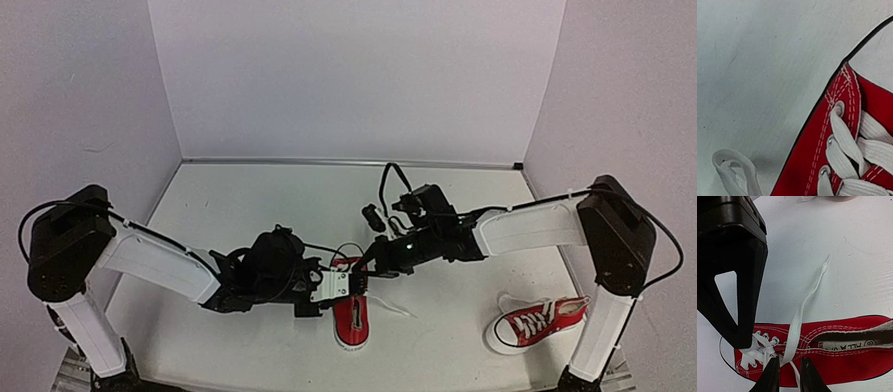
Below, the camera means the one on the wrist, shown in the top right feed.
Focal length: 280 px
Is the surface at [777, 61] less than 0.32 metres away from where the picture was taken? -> Yes
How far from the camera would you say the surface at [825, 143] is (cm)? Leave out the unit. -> 14.3
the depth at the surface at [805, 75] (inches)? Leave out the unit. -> 7.9
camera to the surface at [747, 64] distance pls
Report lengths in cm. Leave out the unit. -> 23.9
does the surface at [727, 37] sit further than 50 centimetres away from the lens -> No
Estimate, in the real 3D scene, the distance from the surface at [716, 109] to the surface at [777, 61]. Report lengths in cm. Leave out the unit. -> 7.8
